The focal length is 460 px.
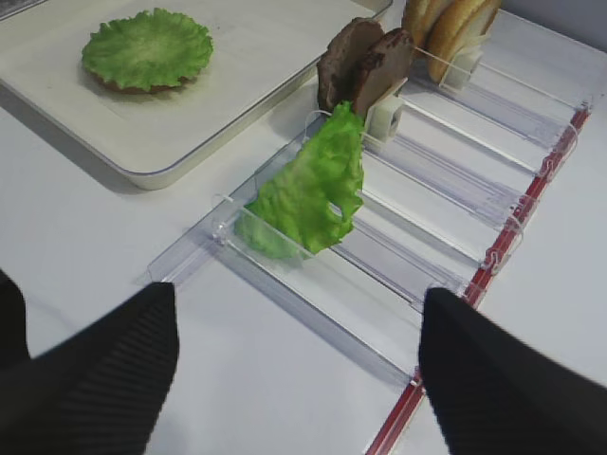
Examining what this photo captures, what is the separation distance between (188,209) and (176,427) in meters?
0.153

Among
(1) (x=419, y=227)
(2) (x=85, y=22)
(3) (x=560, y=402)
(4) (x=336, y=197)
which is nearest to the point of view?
(3) (x=560, y=402)

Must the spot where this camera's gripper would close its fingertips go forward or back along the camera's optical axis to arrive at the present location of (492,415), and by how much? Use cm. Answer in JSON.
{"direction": "back", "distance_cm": 4.0}

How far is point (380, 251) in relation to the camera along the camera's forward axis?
0.341 meters

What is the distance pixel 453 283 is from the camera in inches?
12.92

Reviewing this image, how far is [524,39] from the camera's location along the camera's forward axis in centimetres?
52.9

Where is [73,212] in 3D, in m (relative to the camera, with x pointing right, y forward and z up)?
(-0.170, 0.341, 0.000)

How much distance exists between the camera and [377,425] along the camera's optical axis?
26.9 cm

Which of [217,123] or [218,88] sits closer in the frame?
[217,123]

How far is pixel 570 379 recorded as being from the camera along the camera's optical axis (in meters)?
0.077

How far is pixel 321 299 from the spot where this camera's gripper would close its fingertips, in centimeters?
19.5

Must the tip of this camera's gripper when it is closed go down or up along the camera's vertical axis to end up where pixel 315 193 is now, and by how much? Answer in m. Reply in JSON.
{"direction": "up", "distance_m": 0.037}

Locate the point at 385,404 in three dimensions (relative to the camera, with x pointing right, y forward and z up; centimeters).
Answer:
(4.7, 27.6, -11.3)

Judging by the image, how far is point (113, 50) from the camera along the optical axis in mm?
423

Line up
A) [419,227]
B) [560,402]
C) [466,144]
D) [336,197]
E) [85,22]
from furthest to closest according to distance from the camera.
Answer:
[85,22], [466,144], [419,227], [336,197], [560,402]

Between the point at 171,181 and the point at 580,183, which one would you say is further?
the point at 580,183

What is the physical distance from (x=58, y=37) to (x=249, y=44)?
0.610 feet

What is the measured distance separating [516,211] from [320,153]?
184mm

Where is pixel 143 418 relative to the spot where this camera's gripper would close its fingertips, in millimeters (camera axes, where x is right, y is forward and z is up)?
(-34, -22, -19)

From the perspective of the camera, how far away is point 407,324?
30.8 cm

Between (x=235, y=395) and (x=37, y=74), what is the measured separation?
344 millimetres

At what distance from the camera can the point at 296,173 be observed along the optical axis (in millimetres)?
301

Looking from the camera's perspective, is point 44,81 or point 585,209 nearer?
point 585,209

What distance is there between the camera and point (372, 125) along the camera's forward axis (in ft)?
1.264

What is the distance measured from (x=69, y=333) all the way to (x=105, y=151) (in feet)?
0.502

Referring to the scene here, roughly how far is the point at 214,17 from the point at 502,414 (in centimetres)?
50.1

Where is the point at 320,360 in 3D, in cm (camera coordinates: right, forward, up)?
(0.9, 28.9, -9.2)
